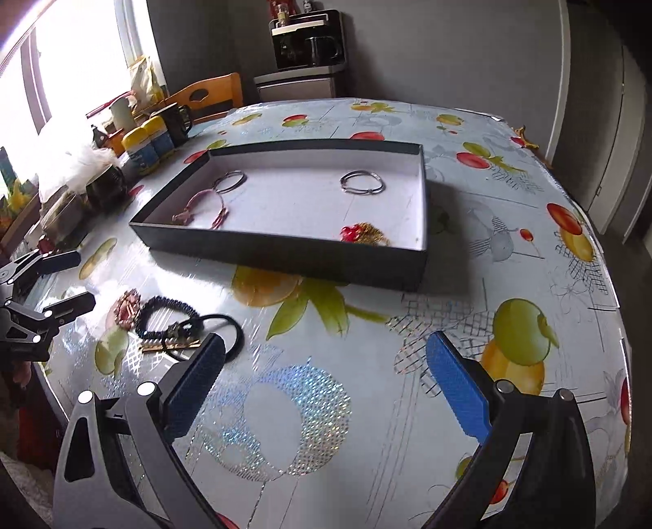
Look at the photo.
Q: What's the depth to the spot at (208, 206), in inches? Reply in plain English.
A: In camera coordinates, the spot at (208, 206) has a depth of 11 in.
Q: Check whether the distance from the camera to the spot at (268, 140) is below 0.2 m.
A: no
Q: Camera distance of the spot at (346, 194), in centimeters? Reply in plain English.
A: The spot at (346, 194) sits 25 cm from the camera.
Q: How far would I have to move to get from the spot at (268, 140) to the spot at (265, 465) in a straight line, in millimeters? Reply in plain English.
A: Taking depth into account, the spot at (268, 140) and the spot at (265, 465) are 458 mm apart.
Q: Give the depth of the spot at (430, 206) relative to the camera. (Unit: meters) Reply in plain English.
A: The estimated depth of the spot at (430, 206) from the camera is 0.23 m.
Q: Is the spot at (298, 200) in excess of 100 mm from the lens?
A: yes
